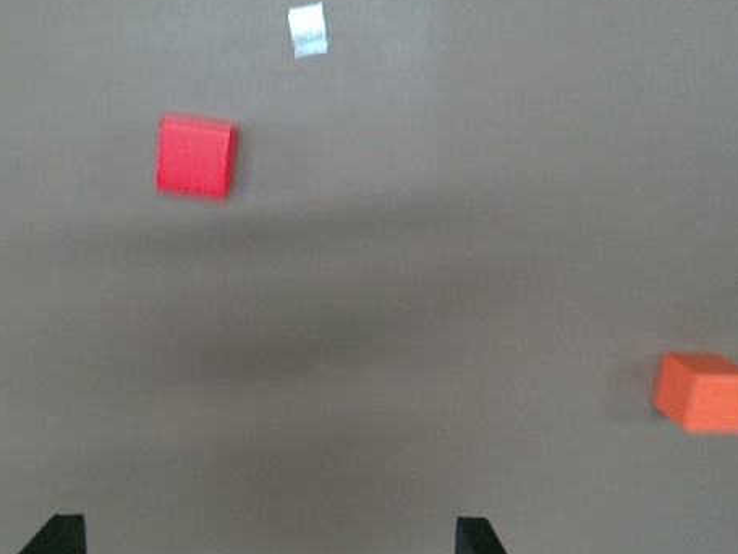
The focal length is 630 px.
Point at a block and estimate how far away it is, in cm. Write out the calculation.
Pixel: (704, 392)
Opposite edges: (697, 431), (714, 353)
Size in pixels = sqrt((714 - 697)^2 + (431 - 353)^2) = 80 px
Actual size: about 6.8 cm
Distance = focal length * actual size / size in pixels = 630 * 6.8 / 80 = 53.5 cm
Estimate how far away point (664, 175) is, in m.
0.484
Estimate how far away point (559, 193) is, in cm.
48.4
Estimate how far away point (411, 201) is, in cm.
48.1
